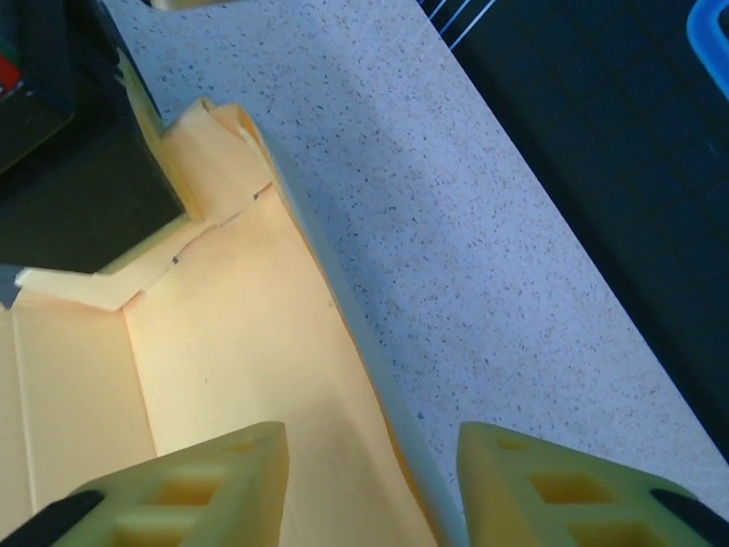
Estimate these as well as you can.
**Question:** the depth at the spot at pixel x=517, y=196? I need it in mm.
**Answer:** Estimated at 391mm.

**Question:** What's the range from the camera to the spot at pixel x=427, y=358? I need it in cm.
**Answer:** 28.2cm from the camera.

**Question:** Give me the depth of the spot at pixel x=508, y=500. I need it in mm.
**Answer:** 63mm.

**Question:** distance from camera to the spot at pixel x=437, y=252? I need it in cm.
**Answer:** Somewhere near 31.9cm.

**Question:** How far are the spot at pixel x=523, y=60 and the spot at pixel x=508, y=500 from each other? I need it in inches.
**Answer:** 16.8in

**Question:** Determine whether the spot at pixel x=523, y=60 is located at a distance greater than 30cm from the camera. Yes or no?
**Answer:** yes

